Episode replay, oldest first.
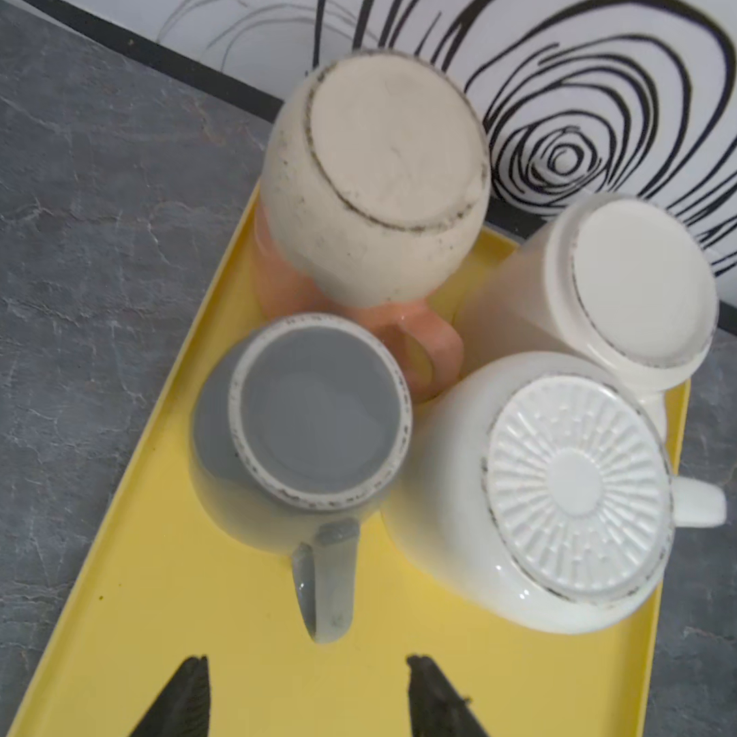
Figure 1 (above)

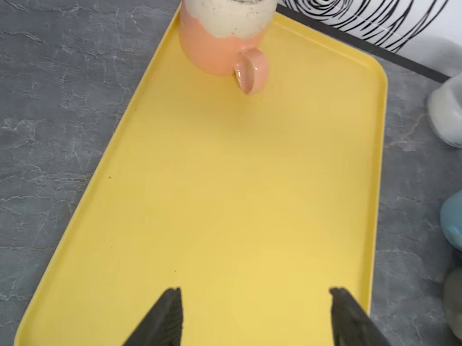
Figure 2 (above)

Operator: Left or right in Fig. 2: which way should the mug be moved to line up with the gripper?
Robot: right
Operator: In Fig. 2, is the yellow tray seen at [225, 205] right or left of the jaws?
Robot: left
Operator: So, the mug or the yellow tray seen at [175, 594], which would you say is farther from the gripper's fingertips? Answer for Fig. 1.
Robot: yellow tray
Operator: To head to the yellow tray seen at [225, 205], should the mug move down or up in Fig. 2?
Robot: down
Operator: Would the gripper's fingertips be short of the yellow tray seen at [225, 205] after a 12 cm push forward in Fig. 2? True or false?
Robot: True
